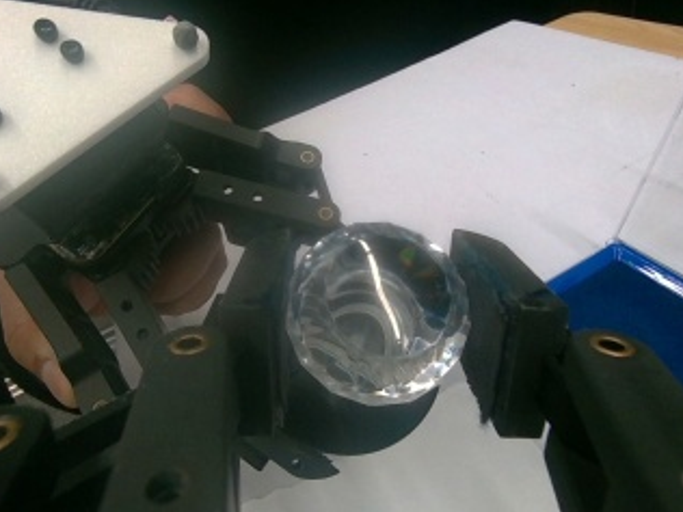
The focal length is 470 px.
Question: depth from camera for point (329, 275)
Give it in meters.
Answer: 0.091

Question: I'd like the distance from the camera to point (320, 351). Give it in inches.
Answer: 3.4

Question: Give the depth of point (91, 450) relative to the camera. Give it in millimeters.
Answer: 65

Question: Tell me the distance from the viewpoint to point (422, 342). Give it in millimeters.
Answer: 87

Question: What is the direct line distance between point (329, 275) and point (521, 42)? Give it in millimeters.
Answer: 496

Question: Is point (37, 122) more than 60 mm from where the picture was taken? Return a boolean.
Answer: True

